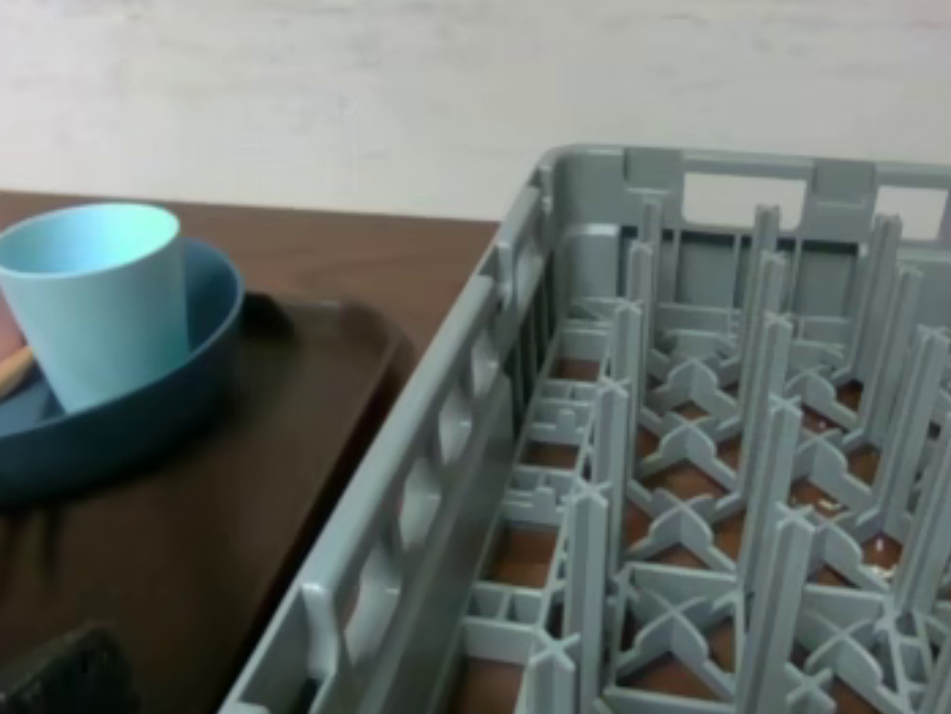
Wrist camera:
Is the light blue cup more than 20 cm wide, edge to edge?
No
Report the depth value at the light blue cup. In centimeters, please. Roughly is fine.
35 cm
